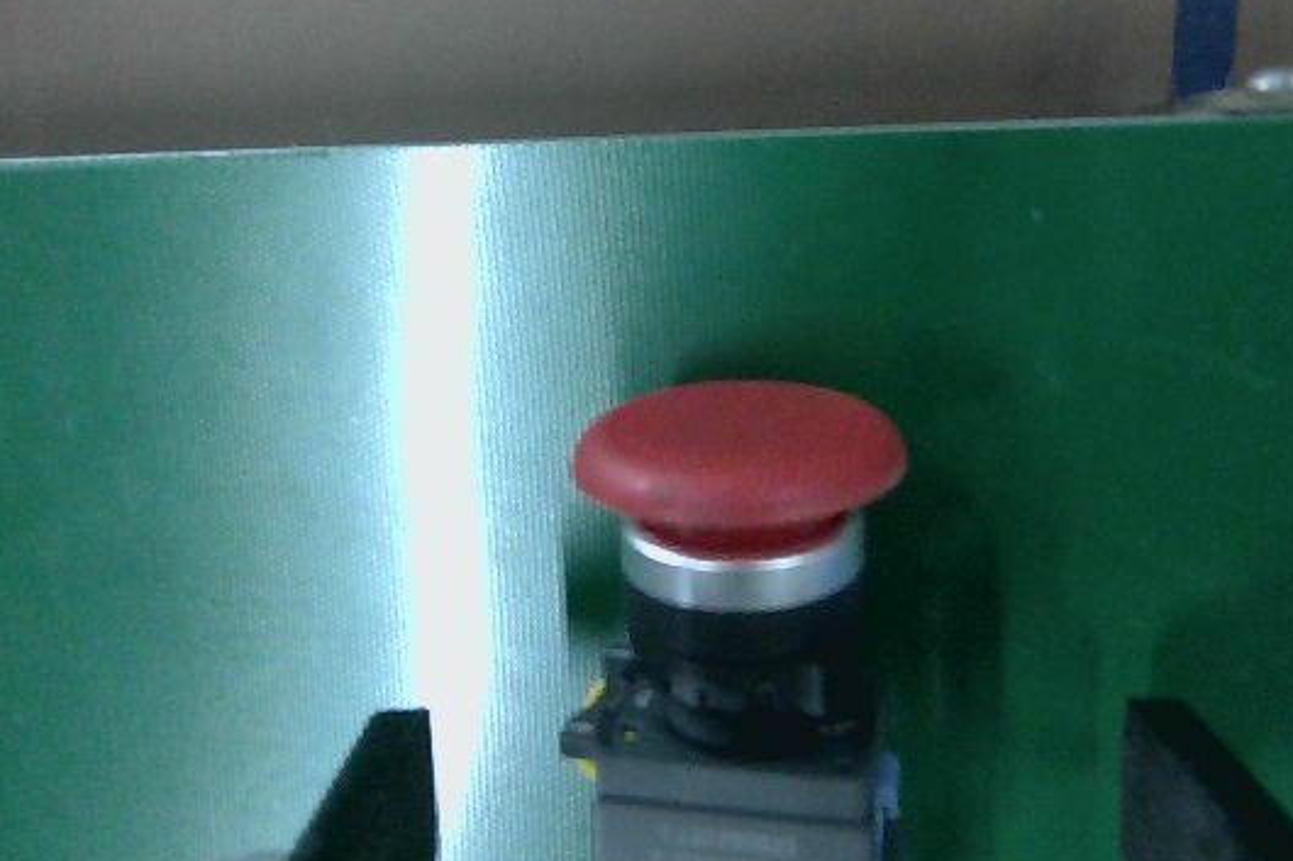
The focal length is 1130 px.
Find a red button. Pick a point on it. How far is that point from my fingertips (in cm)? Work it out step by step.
Where the fingertips would meet: at (771, 730), depth ~ 16.0 cm
Red button: at (728, 469), depth ~ 12.9 cm
Ahead = object depth - fingertip depth = 12.9 - 16.0 = -3.1 cm
Right of the fingertips ~ -0.7 cm
Down from the fingertips ~ -4.1 cm
Distance = sqrt(ahead**2 + right**2 + down**2) = sqrt((-3.1)**2 + (-0.7)**2 + (-4.1)**2) = 5.2 cm
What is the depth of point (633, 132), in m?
0.22
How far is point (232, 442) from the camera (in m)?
0.17
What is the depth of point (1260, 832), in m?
0.11
